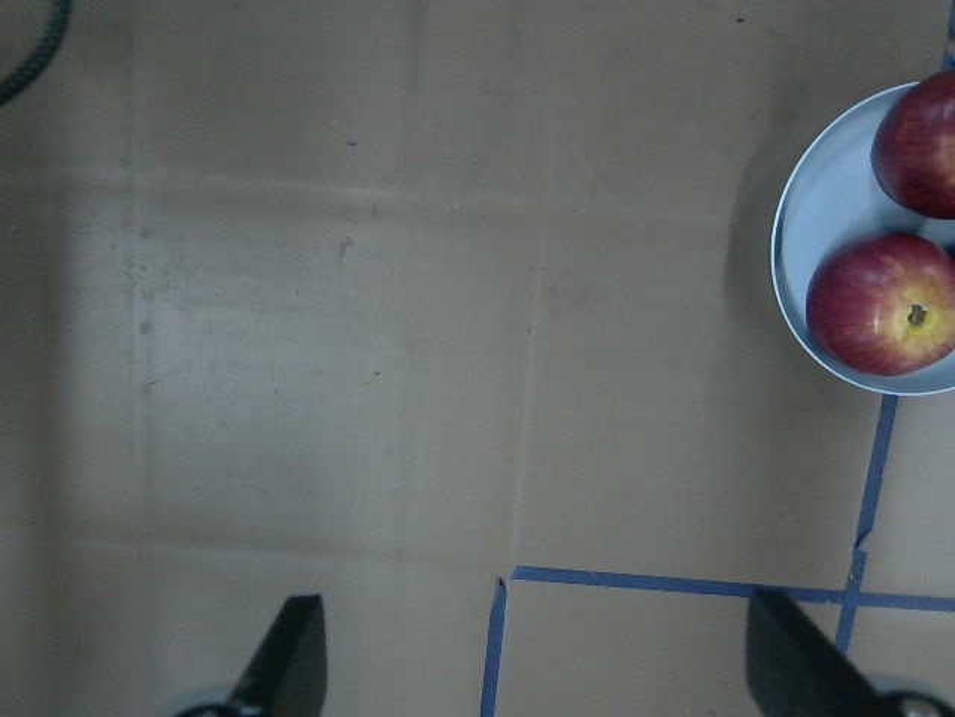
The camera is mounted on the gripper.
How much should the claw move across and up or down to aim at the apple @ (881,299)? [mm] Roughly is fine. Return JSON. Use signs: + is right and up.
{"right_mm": 196, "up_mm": 68}

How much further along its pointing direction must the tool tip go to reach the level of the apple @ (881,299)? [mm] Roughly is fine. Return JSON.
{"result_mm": 212}

